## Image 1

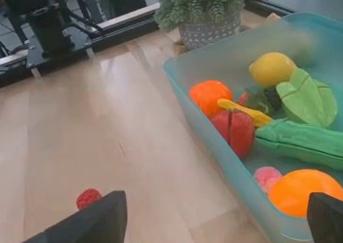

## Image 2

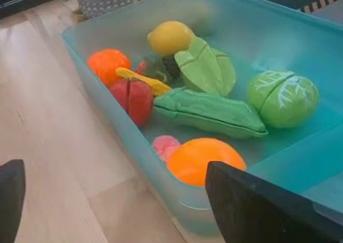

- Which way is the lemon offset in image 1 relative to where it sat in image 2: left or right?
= right
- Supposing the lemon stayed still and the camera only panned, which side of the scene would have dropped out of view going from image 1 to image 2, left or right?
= left
